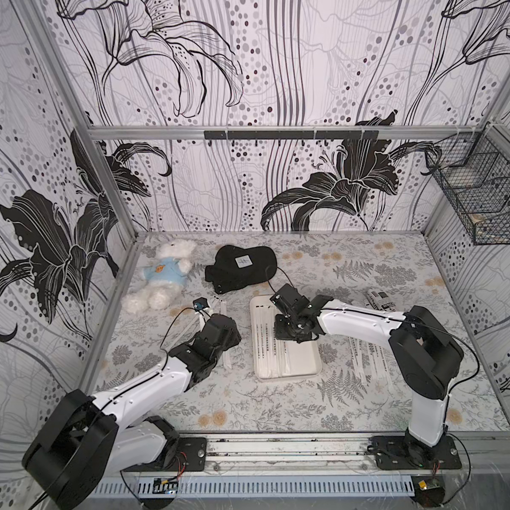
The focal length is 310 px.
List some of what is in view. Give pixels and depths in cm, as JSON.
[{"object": "white teddy bear blue shirt", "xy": [163, 285], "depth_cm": 100.2}, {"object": "black cap", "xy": [233, 267], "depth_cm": 108.7}, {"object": "black wire basket", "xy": [488, 185], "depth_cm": 90.6}]
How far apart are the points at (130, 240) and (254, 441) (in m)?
0.898
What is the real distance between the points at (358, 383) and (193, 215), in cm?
82.7
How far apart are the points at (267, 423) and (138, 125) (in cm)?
92.3
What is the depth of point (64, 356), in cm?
87.5
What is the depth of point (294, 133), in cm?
93.5
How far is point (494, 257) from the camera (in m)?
0.928
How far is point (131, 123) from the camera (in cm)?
93.4
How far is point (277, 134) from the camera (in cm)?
92.6
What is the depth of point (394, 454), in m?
0.747
